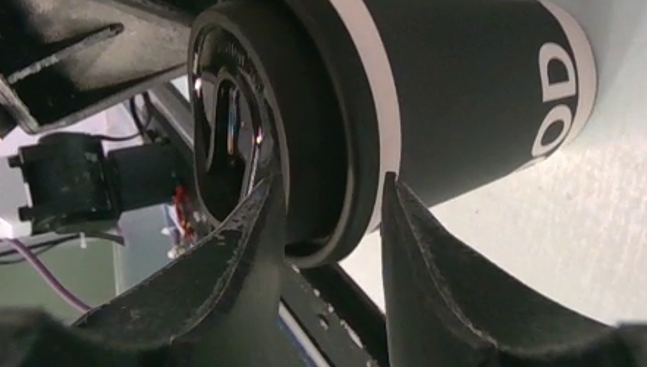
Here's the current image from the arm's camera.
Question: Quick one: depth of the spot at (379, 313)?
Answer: 381 mm

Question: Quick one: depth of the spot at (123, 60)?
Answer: 223 mm

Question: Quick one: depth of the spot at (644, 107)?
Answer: 204 mm

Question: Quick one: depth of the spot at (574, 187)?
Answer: 237 mm

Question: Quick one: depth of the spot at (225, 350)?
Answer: 66 mm

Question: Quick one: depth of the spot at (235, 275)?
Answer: 89 mm

